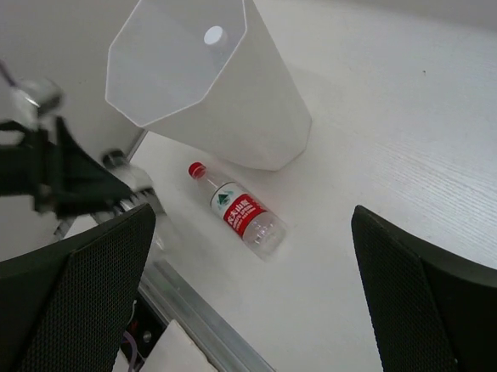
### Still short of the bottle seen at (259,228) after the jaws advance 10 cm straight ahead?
Yes

